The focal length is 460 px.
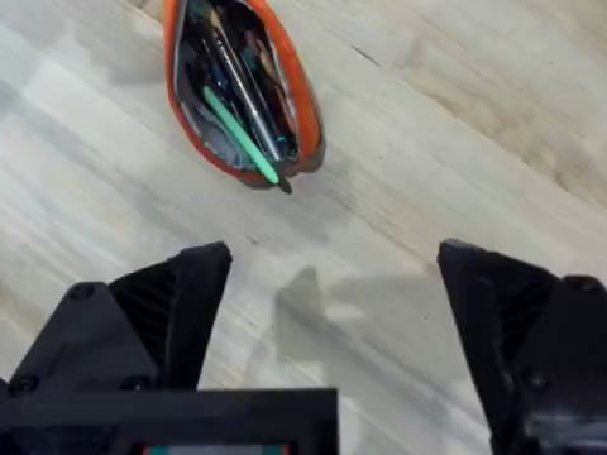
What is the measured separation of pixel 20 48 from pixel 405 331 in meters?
0.465

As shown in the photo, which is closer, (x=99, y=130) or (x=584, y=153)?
(x=584, y=153)

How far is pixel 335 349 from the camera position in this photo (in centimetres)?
42.8

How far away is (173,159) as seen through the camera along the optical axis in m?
0.452

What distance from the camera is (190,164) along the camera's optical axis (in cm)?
45.0

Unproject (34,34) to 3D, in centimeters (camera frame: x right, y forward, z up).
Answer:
(-26.5, 47.1, 19.1)

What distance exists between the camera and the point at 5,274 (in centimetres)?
45.5

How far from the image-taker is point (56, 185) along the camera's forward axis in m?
0.458

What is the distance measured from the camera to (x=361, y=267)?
1.415 feet

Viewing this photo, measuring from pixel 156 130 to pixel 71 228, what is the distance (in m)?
0.122

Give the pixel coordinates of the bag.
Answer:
(237,87)

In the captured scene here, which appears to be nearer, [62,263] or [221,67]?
[221,67]

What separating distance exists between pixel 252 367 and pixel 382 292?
13.9cm

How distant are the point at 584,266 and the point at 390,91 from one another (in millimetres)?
246

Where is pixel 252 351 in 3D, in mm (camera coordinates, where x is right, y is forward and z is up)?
(-47, 433, -115)

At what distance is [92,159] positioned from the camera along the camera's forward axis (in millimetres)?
457

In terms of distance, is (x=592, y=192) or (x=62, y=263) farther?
(x=62, y=263)

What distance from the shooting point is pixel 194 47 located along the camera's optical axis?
413 mm
